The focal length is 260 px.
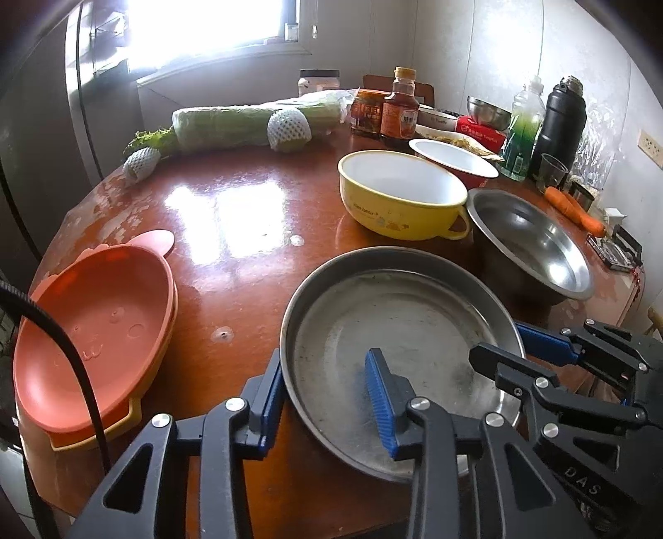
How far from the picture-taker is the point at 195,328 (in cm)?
14.2

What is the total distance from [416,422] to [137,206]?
35.7 centimetres

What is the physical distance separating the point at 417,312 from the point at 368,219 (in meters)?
0.079

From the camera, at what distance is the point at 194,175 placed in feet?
0.966

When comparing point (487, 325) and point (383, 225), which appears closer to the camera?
point (487, 325)

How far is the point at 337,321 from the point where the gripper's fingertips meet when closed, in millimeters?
23

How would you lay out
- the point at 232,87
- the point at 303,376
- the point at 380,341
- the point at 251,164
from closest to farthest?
the point at 303,376 → the point at 380,341 → the point at 251,164 → the point at 232,87

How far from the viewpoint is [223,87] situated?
0.900 m

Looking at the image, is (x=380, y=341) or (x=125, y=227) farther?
(x=125, y=227)

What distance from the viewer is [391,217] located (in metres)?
0.171

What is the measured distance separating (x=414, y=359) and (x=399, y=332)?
19mm

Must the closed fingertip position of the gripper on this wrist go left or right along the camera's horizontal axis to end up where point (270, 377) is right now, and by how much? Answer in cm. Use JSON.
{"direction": "left", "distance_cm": 2.3}

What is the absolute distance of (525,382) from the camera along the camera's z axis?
87mm

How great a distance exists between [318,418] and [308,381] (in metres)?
0.019

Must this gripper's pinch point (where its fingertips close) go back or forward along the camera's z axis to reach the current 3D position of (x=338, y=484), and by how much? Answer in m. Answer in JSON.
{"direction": "back", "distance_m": 0.039}

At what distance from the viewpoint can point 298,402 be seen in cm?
9.3

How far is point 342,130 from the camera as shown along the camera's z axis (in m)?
0.446

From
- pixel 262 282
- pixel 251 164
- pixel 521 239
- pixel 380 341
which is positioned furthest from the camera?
pixel 251 164

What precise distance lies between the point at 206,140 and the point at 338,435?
0.433 m

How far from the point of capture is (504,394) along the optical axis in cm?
10.9

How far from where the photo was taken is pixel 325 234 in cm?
20.7

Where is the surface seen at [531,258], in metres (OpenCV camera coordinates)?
(0.211, -0.034, 0.203)

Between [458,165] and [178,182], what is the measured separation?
1.230ft

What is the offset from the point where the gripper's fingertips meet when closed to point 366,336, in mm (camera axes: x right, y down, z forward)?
(22, -9, 11)

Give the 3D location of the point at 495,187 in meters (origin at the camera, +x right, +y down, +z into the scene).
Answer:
(0.266, -0.165, 0.320)

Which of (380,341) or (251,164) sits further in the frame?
(251,164)

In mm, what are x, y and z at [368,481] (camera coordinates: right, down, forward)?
(18, 88, 92)
